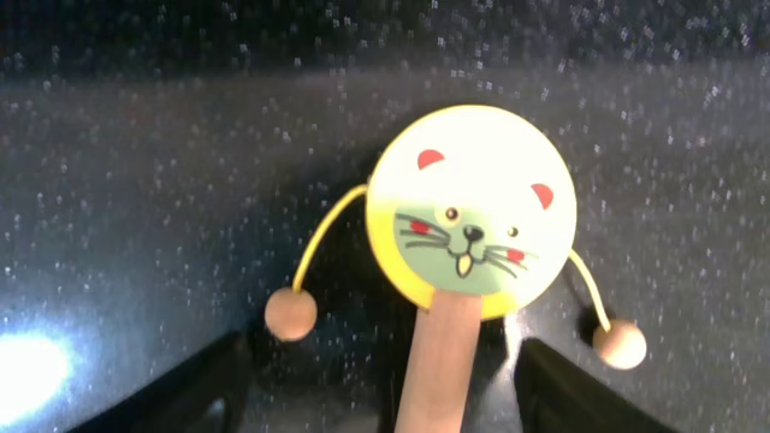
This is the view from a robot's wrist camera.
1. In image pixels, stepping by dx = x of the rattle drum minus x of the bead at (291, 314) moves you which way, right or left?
right
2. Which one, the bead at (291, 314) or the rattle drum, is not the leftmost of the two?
the rattle drum
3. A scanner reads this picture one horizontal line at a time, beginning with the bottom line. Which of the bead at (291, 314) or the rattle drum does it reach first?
the bead
